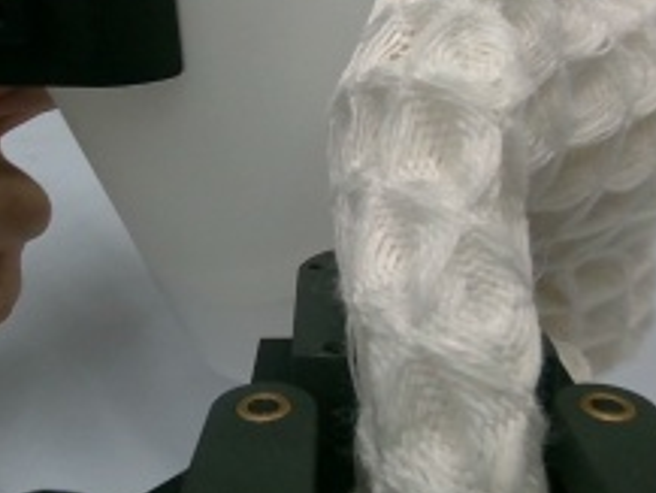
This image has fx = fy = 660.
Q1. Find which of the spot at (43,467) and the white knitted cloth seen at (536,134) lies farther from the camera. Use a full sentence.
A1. Of the spot at (43,467) and the white knitted cloth seen at (536,134), the one sitting further away is the spot at (43,467).

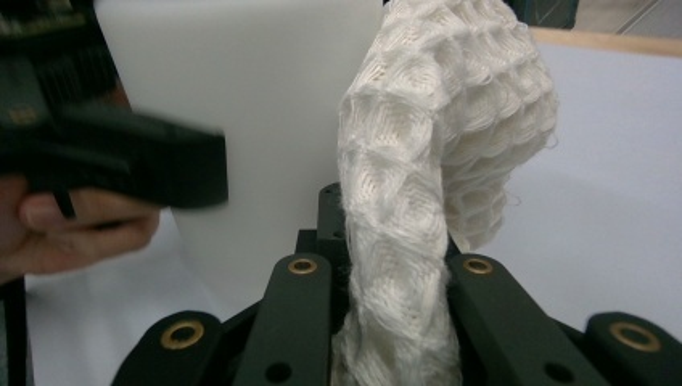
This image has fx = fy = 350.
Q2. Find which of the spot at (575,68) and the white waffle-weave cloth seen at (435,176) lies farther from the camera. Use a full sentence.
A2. Of the spot at (575,68) and the white waffle-weave cloth seen at (435,176), the one sitting further away is the spot at (575,68).

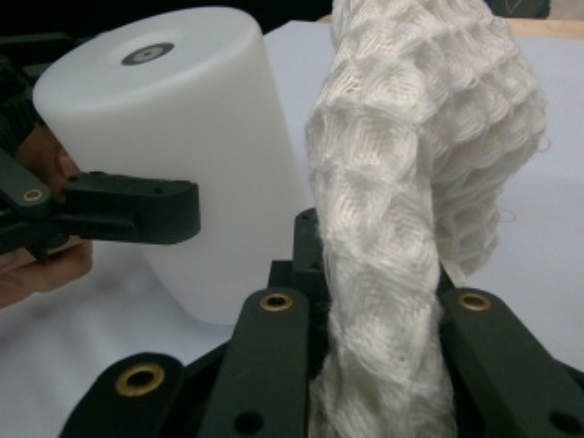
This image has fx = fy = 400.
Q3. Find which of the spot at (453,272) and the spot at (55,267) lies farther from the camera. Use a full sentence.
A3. Of the spot at (453,272) and the spot at (55,267), the one sitting further away is the spot at (55,267).

